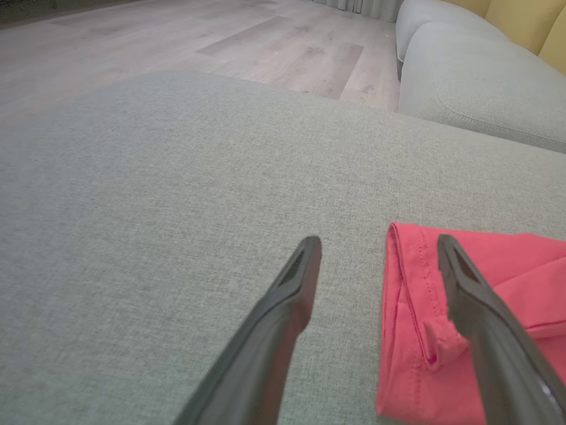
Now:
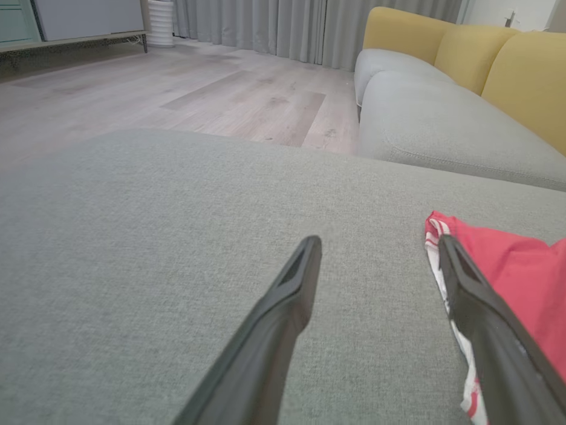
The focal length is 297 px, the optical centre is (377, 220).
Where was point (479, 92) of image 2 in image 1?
[537, 52]
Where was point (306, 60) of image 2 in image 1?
[345, 7]
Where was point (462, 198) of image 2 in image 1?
[539, 175]
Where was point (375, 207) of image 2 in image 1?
[442, 179]
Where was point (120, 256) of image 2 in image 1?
[161, 218]
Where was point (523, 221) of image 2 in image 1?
out of view
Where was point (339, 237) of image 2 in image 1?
[406, 212]
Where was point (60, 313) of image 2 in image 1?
[94, 283]
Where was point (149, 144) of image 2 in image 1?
[189, 88]
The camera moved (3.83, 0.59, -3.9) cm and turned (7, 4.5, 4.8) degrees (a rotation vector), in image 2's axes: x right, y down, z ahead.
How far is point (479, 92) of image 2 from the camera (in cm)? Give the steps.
Same point in image 1: (537, 52)
Lens distortion: small
Without the rotation = (537, 52) rotated by (-7, -4.5, -4.8) degrees = (488, 91)
Shift in x = 488 - 479 = 9 px, too small to triangulate
Depth ≈ 161.8 cm
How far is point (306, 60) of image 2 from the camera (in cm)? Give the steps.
Same point in image 1: (345, 7)
Lens distortion: small
Without the rotation = (345, 7) rotated by (-7, -4.5, -4.8) degrees = (309, 59)
Shift in x = 309 - 306 = 3 px, too small to triangulate
Depth ≈ 326.6 cm
